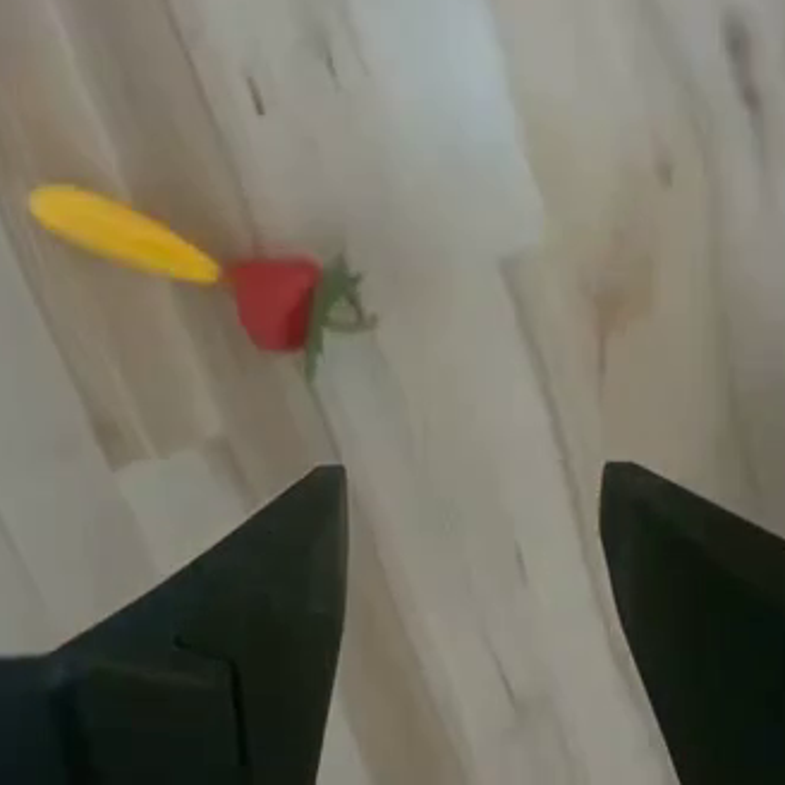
gap between jaw tips and the strawberry at (290, 293), in centimeters?
Answer: 14.9cm in a straight line.
